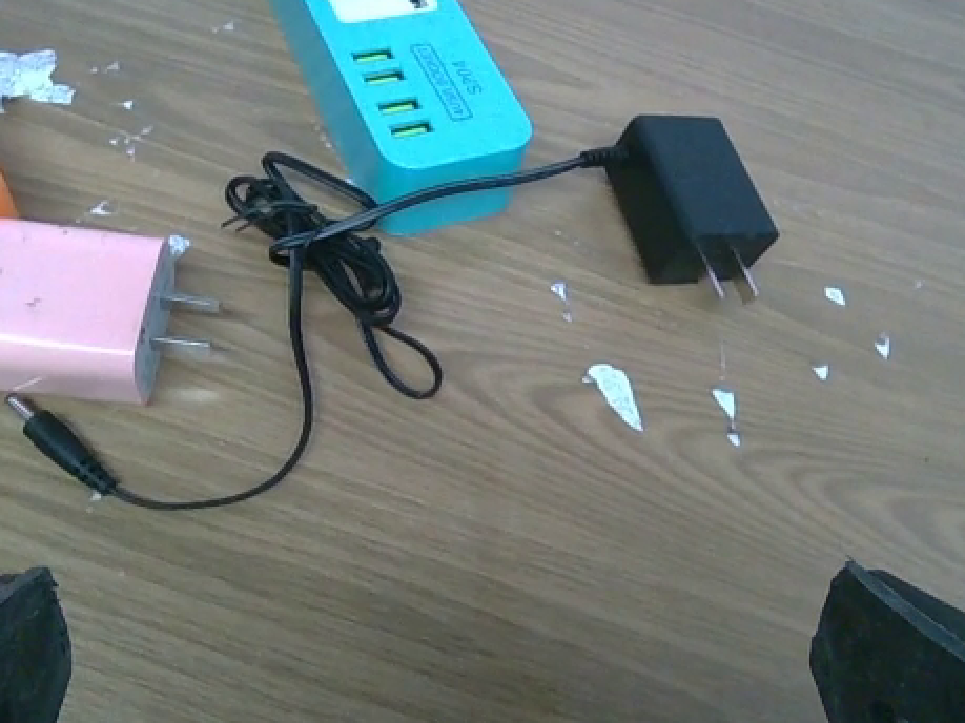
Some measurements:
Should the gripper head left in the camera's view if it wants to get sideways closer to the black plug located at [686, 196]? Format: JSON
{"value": "no"}
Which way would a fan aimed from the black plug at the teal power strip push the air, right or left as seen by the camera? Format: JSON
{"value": "left"}
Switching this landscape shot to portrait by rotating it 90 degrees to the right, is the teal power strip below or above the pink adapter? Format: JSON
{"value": "below"}
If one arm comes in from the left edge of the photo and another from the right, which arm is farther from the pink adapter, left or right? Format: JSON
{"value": "right"}
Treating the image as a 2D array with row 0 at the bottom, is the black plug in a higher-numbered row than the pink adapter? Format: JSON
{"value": "yes"}
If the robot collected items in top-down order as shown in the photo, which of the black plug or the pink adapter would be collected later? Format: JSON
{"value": "the pink adapter"}
